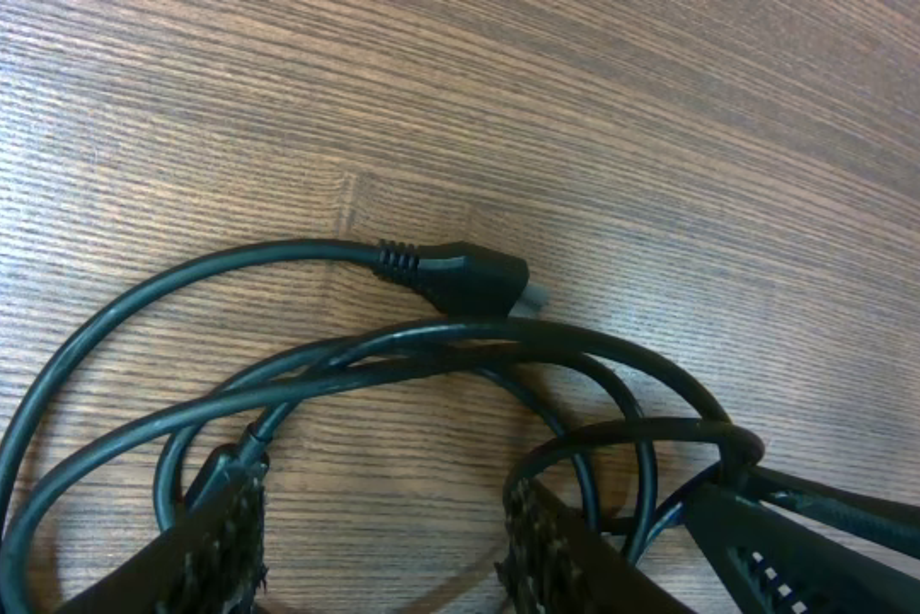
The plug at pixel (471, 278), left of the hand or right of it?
Right.
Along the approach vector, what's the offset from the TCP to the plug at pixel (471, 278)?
7.3 cm.
